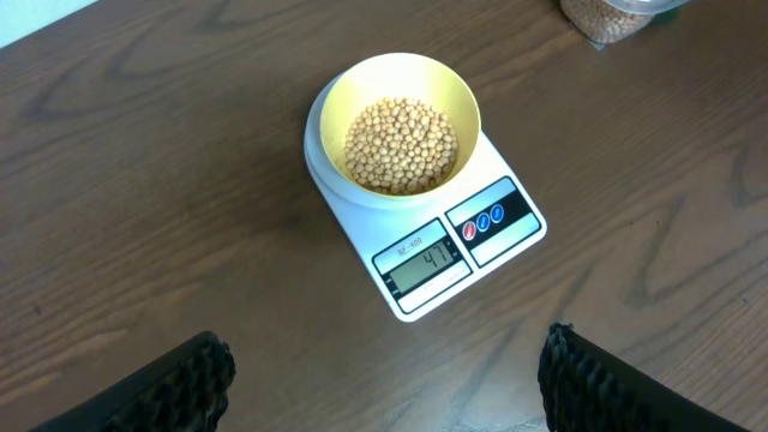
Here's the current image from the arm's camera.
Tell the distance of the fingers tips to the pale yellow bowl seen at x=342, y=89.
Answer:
0.251 m.
